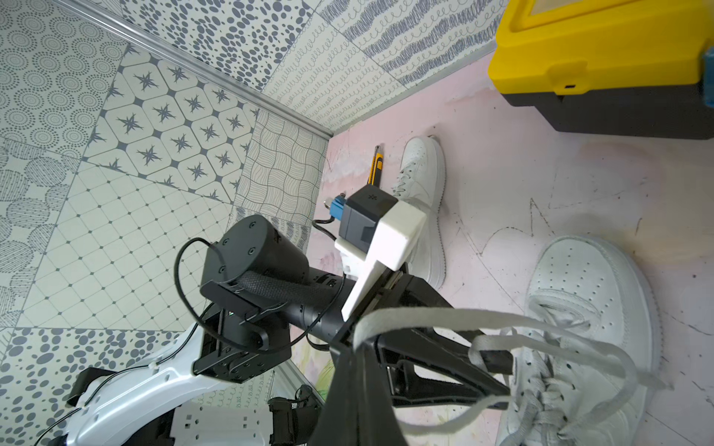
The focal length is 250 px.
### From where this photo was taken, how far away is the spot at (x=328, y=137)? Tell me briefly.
Estimated at 0.950 m.

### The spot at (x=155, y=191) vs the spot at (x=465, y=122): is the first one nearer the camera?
No.

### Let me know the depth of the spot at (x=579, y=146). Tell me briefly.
Looks like 0.313 m.

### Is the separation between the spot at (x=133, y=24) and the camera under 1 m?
Yes.

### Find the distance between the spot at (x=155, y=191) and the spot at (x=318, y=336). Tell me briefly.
~0.679 m

